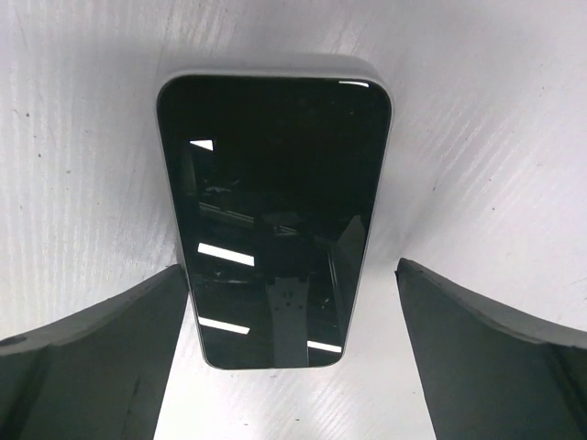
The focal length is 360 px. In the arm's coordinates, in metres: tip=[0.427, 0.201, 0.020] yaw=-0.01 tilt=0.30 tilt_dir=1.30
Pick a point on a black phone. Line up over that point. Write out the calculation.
Black phone: pixel (275, 216)
Spot straight below the gripper: (291, 266)
Gap right in the image ~ -0.005 m
Gap up in the image ~ 0.029 m
Image right, in the arm's axes = (cos(yaw), sin(yaw)) = (cos(-0.01), sin(-0.01)) = (1.000, -0.010)
Image up, in the arm's axes = (-sin(yaw), cos(yaw)) = (0.010, 1.000)
Move = gap right * image right + gap up * image up = -0.005 * (1.000, -0.010) + 0.029 * (0.010, 1.000) = (-0.005, 0.029) m
Target = tip + move = (0.427, 0.201) + (-0.005, 0.029) = (0.422, 0.230) m
Length of the move = sqrt((-0.005)**2 + 0.029**2) = 0.029 m
Lined up before moving (within 0.02 m)? 0.029 >= 0.02, so no
